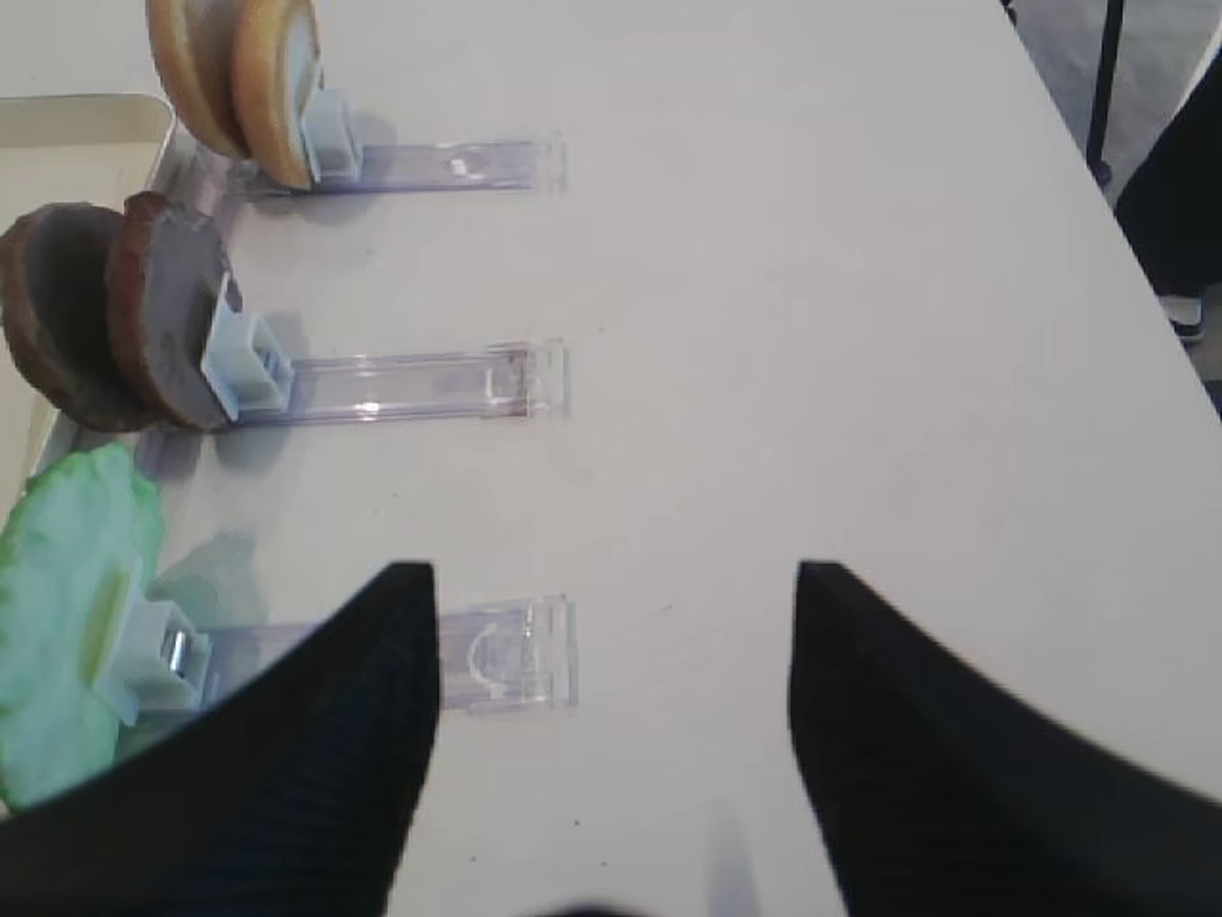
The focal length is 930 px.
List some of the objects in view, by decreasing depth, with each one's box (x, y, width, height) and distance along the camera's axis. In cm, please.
beige tray: [0, 94, 189, 416], 50.2 cm
clear plastic rail: [176, 138, 391, 84], 48.5 cm
tan toy bun: [233, 0, 88, 189], 41.7 cm
clear plastic rail: [239, 340, 328, 88], 41.0 cm
tan toy bun: [145, 0, 117, 159], 40.8 cm
brown toy patty: [105, 193, 124, 239], 33.7 cm
clear plastic rail: [200, 596, 379, 117], 33.4 cm
brown toy patty: [0, 204, 153, 228], 33.3 cm
green toy lettuce: [0, 445, 166, 367], 27.4 cm

